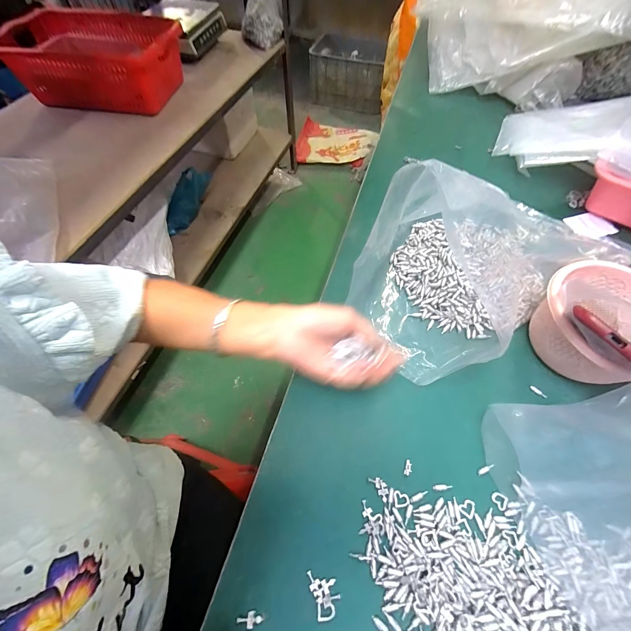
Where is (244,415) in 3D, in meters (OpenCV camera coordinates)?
(-0.250, 0.351, 1.026)

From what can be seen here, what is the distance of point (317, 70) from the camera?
1.853m

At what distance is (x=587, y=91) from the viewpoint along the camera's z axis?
724 millimetres

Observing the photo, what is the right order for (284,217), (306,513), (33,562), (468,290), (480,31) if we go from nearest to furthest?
1. (33,562)
2. (306,513)
3. (468,290)
4. (480,31)
5. (284,217)

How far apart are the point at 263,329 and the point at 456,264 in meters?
0.296

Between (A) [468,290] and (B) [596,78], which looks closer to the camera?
(A) [468,290]

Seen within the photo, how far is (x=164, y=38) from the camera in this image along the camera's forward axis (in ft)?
2.759

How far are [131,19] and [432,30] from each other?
2.741 feet

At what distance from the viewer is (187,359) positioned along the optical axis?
111.6cm

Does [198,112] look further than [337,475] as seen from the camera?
Yes

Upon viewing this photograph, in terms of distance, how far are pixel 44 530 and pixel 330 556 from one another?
224 millimetres

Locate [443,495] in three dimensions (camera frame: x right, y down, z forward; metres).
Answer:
(0.132, 0.186, 0.300)

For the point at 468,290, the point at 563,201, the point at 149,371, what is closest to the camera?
the point at 468,290

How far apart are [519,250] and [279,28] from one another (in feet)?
4.058

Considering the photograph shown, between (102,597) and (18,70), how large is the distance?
1.311 metres

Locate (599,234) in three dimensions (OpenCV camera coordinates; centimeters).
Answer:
(49.9, -14.1, 51.0)

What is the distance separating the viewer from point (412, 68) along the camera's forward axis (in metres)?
0.774

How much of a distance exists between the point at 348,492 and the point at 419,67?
3.191 ft

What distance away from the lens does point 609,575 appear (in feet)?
0.879

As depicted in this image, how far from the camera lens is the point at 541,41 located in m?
0.620

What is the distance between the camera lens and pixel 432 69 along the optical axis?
725 millimetres

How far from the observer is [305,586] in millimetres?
261

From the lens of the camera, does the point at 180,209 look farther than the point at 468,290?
Yes
